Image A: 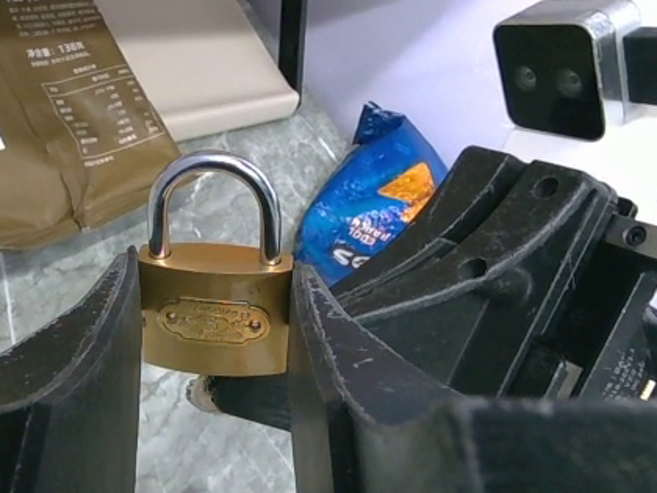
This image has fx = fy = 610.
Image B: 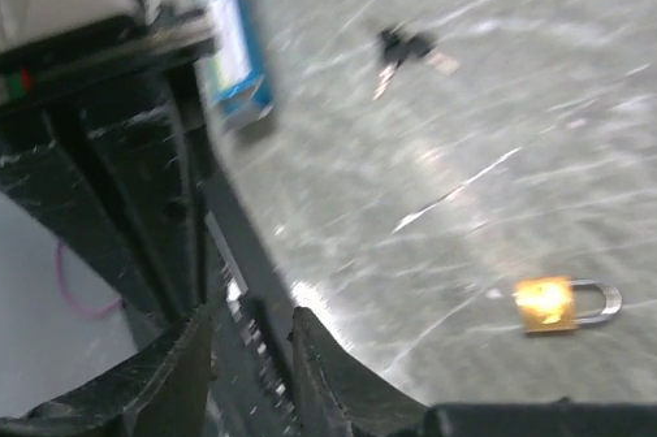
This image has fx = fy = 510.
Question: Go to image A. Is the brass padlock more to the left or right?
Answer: Left

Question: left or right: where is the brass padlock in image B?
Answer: Right

